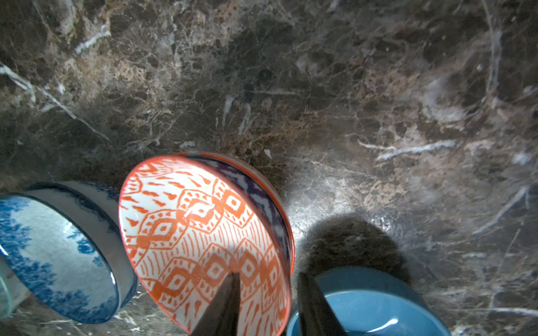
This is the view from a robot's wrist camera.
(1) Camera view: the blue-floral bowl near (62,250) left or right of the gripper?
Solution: left
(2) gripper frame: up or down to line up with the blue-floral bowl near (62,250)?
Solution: down
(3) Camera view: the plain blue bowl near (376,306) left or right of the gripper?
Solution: right
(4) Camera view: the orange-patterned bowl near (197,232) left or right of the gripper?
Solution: left
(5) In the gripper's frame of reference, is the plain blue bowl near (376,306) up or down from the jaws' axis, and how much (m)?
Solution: 0.094 m down
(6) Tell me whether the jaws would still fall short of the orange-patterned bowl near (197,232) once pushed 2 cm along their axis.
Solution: yes
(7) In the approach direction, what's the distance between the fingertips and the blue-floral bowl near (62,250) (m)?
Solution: 0.069 m
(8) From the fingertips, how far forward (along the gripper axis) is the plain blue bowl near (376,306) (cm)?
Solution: 4.3 cm
